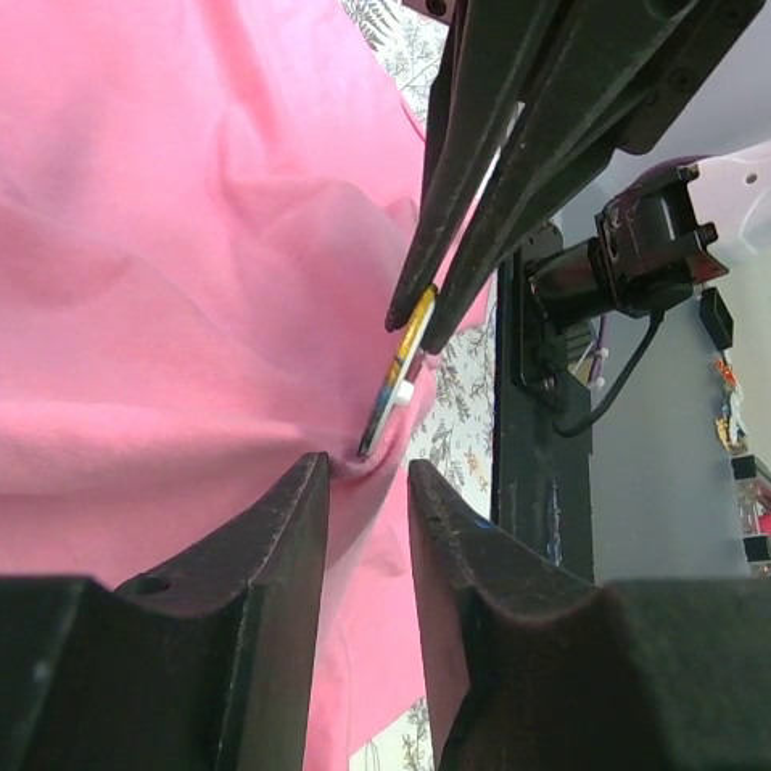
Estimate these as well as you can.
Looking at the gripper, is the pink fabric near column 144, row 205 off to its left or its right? left
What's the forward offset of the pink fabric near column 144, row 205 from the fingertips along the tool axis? 0.166 metres
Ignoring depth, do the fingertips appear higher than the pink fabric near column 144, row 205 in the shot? no
